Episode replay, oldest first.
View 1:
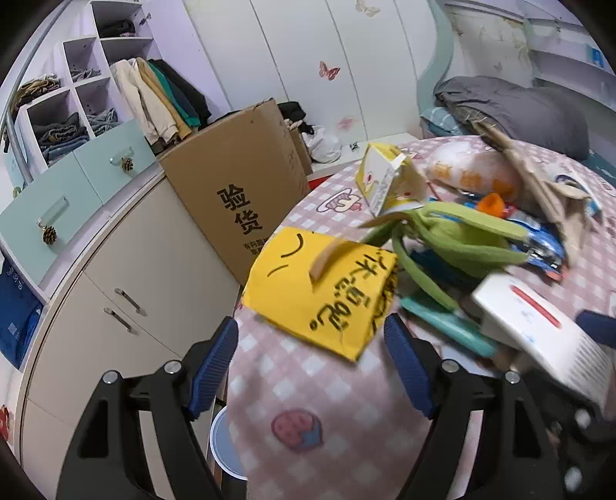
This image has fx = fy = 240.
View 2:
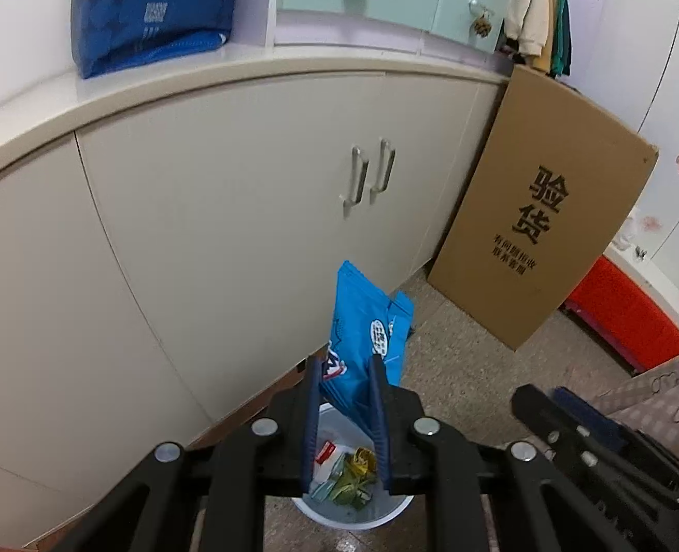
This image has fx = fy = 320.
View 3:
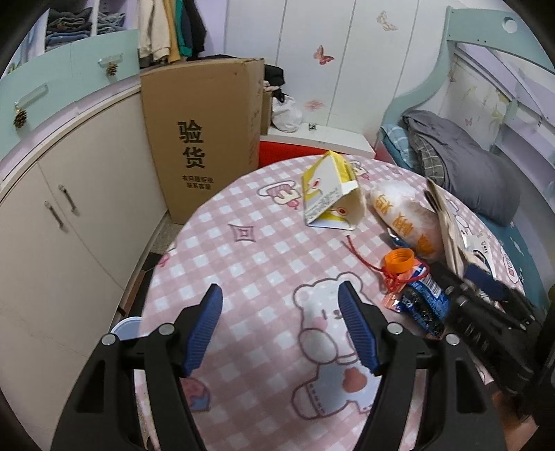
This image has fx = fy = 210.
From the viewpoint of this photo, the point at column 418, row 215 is 19.1 cm away.
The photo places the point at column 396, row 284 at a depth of 16.9 cm.
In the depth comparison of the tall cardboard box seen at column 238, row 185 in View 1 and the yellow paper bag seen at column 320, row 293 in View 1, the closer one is the yellow paper bag.
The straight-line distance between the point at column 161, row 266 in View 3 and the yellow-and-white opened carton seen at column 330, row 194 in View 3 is 17.5 cm.
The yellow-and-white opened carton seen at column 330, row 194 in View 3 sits 20.6 cm from the camera.
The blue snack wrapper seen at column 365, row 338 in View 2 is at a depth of 14.5 cm.
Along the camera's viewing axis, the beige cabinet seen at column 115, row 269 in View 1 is 50.5 cm out.
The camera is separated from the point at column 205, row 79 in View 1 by 97.2 cm.
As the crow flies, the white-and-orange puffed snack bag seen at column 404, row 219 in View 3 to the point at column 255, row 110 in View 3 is 78.5 cm.
